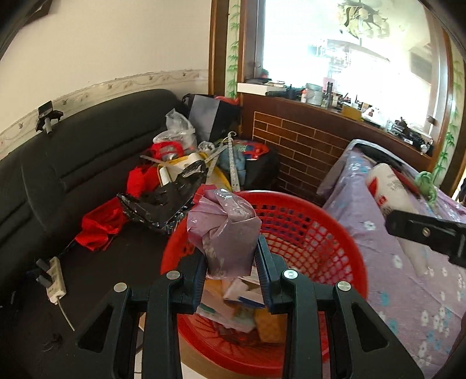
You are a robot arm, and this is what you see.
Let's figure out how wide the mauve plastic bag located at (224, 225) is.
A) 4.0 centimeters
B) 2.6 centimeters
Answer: A) 4.0 centimeters
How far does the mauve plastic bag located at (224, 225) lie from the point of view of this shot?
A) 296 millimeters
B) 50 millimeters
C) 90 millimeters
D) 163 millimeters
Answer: C) 90 millimeters
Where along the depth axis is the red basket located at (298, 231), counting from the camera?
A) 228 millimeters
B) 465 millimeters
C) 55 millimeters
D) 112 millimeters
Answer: A) 228 millimeters
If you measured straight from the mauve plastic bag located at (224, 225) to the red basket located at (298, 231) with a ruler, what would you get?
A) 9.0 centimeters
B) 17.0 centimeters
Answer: B) 17.0 centimeters
